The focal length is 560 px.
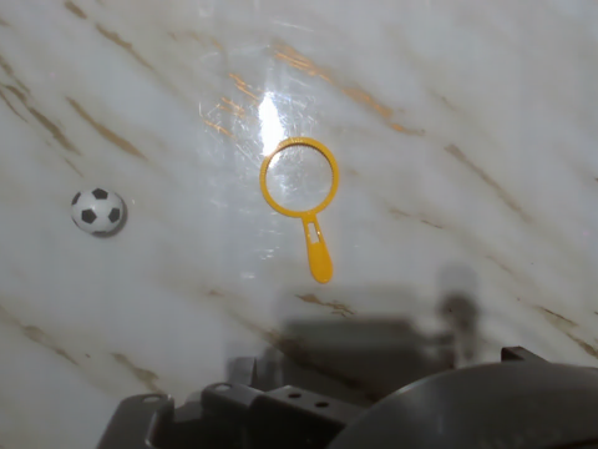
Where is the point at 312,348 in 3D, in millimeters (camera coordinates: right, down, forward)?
(10, 95, 430)

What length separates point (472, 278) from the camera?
43.4 cm

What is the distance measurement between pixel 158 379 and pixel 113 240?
11.2 centimetres

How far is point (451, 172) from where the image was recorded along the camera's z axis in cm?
43.1

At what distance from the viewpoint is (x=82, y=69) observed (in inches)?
16.52

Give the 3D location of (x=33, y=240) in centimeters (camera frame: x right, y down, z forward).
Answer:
(-20.1, 1.2, 42.0)

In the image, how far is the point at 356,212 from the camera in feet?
1.41

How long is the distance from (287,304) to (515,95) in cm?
23.3

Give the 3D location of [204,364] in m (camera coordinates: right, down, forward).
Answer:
(-0.072, 0.107, 0.427)

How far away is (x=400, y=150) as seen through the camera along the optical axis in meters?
0.43

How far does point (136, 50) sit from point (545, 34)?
0.31 meters

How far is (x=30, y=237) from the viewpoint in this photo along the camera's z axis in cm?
42.0

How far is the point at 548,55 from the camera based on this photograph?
432 mm

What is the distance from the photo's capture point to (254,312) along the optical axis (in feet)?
1.40

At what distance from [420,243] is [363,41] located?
15.8cm

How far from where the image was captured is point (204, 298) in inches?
16.77

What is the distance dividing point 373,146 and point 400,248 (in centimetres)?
8.0

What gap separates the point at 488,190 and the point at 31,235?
0.35 metres
